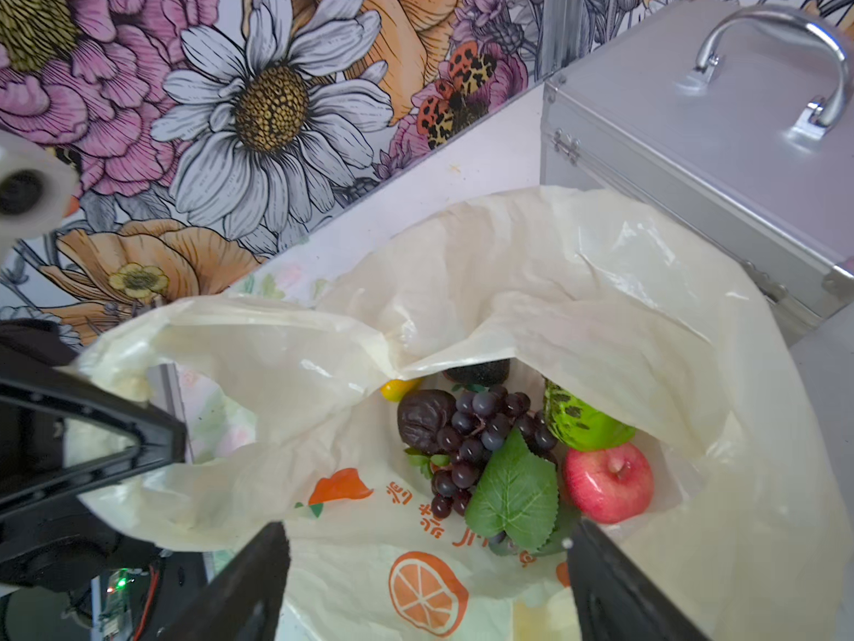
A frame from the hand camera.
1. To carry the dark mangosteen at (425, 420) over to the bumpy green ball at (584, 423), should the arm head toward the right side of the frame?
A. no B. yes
B
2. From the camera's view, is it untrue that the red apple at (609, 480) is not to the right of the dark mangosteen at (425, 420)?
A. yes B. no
A
